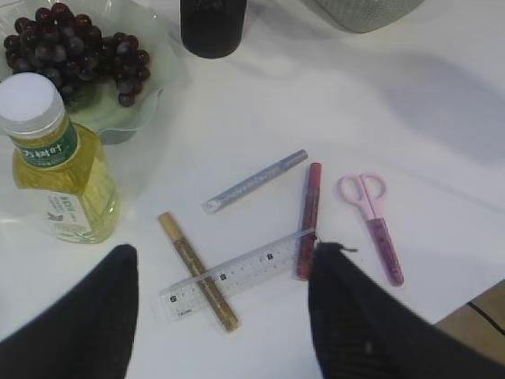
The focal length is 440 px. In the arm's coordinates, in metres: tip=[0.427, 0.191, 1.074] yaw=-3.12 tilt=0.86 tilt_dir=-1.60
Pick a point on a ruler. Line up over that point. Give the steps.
Ruler: pixel (238, 273)
Where the gripper would land: (195, 357)
Gap right in the picture ≈ 0.040 m
Gap up in the picture ≈ 0.074 m
Picture right, in the arm's axes = (cos(yaw), sin(yaw)) = (cos(-3.12), sin(-3.12)) = (-1.000, -0.022)
Picture up, in the arm's axes = (-sin(yaw), cos(yaw)) = (0.022, -1.000)
Move = gap right * picture right + gap up * picture up = 0.040 * (-1.000, -0.022) + 0.074 * (0.022, -1.000) = (-0.038, -0.075) m
Target = tip + move = (0.427, 0.191) + (-0.038, -0.075) = (0.389, 0.116) m
Length of the move = sqrt((-0.038)^2 + (-0.075)^2) = 0.084 m
Lined up already (within 0.02 m)? 0.084 >= 0.02, so no
